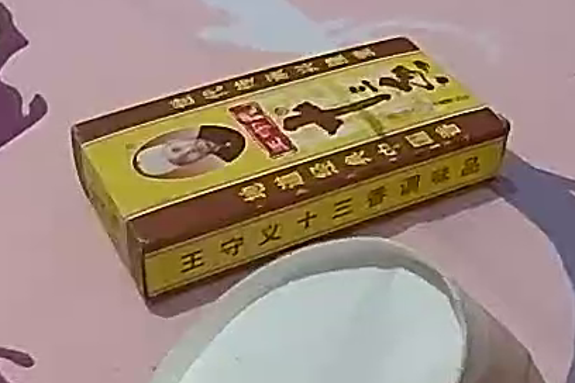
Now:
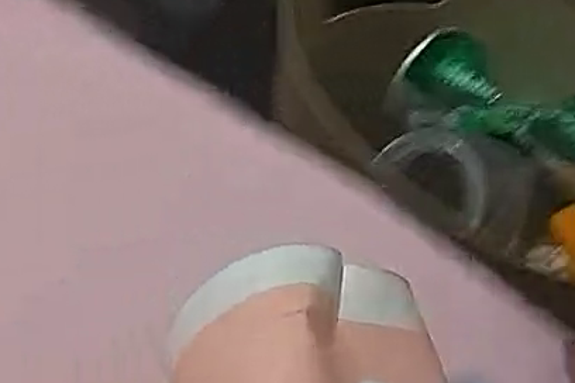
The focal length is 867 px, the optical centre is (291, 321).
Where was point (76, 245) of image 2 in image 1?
out of view
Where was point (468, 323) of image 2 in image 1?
out of view
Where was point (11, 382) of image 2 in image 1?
out of view
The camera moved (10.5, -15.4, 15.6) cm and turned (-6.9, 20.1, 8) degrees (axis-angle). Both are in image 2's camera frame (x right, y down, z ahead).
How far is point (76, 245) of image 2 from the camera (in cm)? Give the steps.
In image 1: out of view, so can't triangulate
Depth ≈ 21.1 cm
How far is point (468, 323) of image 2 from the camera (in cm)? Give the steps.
In image 1: out of view, so can't triangulate
Depth ≈ 22.3 cm
